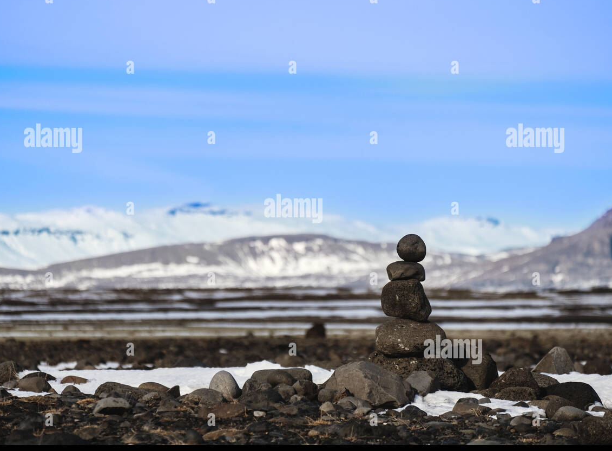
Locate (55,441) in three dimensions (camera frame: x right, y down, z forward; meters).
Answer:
(-3.54, 3.05, 11.05)

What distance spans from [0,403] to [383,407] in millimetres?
7180

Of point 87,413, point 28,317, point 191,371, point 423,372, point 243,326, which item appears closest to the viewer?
point 87,413

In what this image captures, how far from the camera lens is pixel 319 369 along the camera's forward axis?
20.8 metres

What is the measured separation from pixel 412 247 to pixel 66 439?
9562 millimetres

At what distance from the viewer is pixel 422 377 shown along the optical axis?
16351 millimetres

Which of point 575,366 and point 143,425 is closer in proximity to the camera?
point 143,425

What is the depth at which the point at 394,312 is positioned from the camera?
1811 centimetres

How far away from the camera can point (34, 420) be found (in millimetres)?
12972

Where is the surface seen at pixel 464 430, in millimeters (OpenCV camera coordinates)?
(2653, 3428, 13195)

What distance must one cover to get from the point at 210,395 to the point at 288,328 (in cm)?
3591

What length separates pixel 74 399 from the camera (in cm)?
1511

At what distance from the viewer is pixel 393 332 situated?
17.6 meters

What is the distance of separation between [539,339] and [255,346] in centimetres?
1604

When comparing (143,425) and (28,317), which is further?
(28,317)

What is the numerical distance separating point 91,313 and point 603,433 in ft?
228

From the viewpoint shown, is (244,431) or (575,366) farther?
(575,366)

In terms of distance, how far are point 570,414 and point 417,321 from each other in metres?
4.62

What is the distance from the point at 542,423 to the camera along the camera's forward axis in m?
13.8

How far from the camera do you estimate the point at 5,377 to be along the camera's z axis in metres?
17.8

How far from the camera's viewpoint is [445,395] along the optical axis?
16.0m

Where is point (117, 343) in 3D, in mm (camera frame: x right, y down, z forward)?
(-9072, 5698, 37766)
